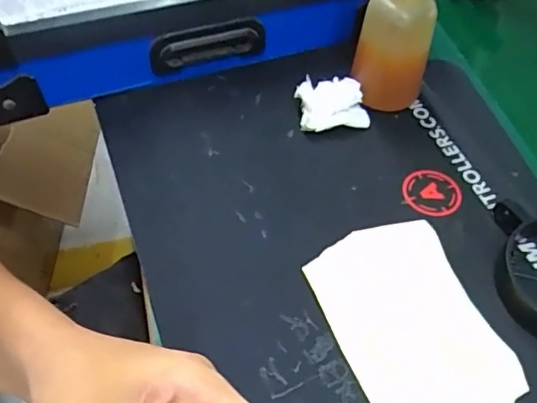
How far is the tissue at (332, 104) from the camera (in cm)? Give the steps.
Edges: (294, 95), (362, 95)
True size ≈ 6.2 cm
Size in the image = 362 - 294 = 68 px
Focal length ≈ 530 px
Distance = focal length × true size / size in the image = 530 × 6.2 / 68 = 48.3 cm
